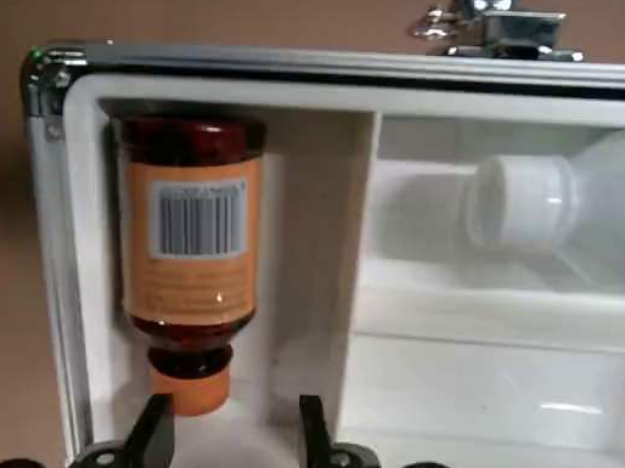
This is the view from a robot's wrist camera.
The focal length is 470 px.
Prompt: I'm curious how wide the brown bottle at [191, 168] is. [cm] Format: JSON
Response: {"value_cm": 4.0}

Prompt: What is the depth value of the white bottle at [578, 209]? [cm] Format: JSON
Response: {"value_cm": 12.8}

